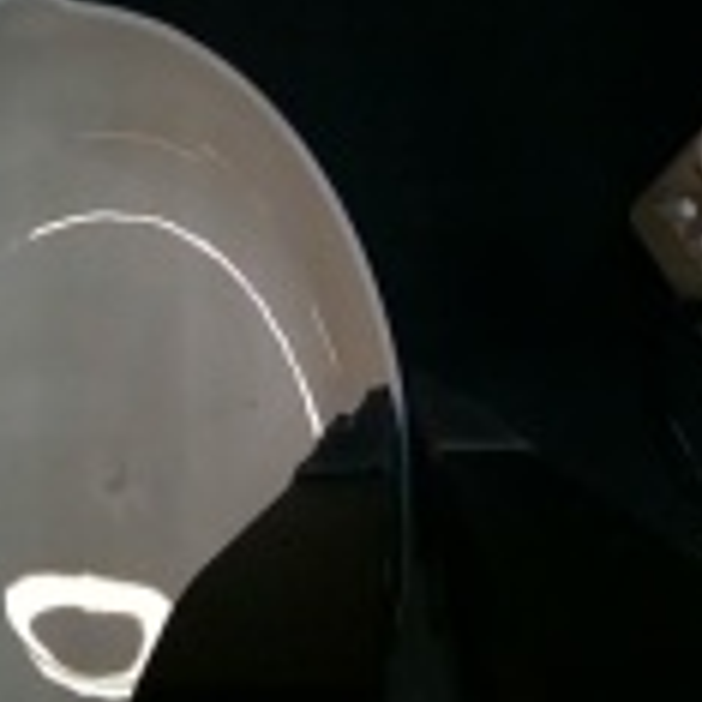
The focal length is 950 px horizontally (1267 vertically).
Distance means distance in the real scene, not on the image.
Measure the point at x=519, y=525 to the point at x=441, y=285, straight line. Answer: 15.8 centimetres
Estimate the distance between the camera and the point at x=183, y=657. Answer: 8.0 centimetres
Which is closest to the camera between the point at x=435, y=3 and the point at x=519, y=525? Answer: The point at x=519, y=525
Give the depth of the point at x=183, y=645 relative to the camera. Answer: 8.2 centimetres
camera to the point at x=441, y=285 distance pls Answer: 25.4 centimetres
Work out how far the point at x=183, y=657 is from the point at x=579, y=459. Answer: 18.4 centimetres
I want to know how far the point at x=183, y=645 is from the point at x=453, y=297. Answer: 17.9 centimetres
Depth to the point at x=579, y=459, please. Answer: 24.8 centimetres
